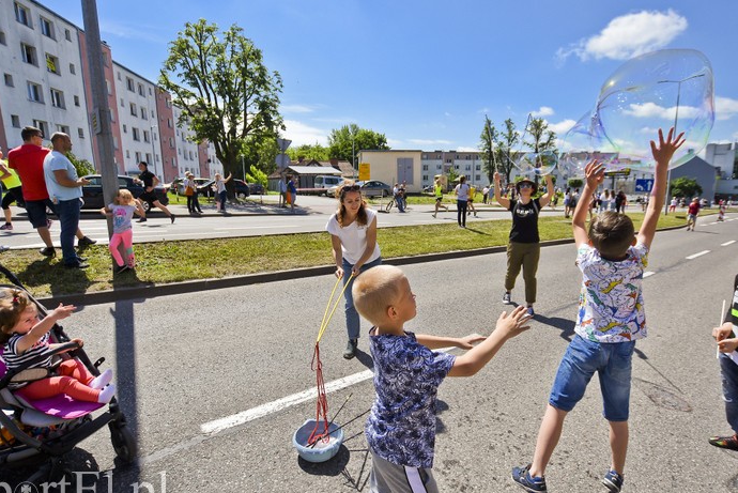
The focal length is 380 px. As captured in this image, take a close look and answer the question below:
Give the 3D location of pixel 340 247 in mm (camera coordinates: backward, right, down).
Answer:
(-4381, -316, 12)

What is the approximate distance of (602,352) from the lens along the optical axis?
7.36 ft

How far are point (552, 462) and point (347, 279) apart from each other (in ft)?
8.60

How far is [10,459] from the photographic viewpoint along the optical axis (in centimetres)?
236

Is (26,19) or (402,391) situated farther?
(26,19)

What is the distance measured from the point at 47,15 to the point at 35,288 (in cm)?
3824

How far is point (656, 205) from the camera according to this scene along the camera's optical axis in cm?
239

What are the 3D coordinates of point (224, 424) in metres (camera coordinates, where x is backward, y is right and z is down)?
(-3.12, -1.16, 1.43)

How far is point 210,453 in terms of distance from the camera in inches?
110

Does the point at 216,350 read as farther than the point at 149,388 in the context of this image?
Yes

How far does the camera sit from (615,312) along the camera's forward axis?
7.39 feet

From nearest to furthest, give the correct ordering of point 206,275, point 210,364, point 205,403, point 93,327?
point 205,403 → point 210,364 → point 93,327 → point 206,275

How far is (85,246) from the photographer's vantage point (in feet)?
28.0

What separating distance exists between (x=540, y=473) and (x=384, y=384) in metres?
1.43

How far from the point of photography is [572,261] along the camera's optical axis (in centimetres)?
1062

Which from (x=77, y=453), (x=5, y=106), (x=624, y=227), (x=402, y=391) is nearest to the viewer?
(x=402, y=391)

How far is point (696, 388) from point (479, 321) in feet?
8.31

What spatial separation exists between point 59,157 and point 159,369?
4.97m

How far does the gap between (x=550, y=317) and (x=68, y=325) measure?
679 centimetres

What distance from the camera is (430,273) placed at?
28.3 ft

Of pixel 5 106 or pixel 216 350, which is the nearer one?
pixel 216 350

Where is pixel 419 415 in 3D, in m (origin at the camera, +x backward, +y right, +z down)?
(-1.73, 0.24, 0.77)

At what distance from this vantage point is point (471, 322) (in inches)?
217
